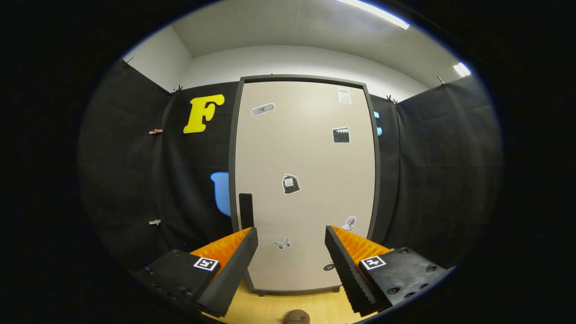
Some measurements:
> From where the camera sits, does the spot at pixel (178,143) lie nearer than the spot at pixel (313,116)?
no
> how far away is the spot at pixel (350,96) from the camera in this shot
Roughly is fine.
about 33 centimeters
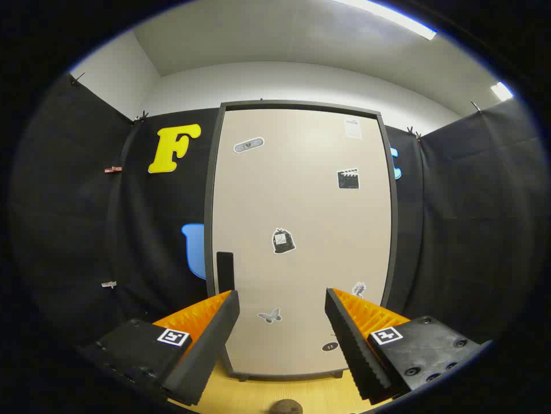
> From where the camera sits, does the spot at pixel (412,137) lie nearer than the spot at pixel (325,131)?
no
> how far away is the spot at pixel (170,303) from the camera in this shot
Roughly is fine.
about 66 centimeters
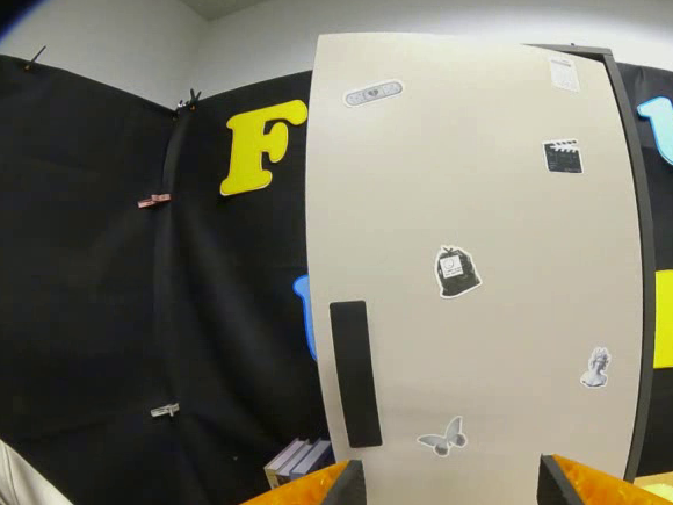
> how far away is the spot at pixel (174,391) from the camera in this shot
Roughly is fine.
about 90 centimeters
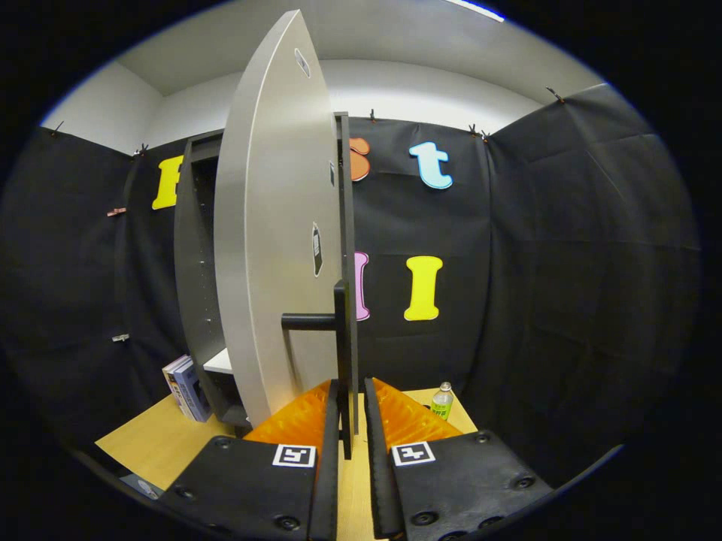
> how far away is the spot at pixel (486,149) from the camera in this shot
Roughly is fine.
about 84 centimeters
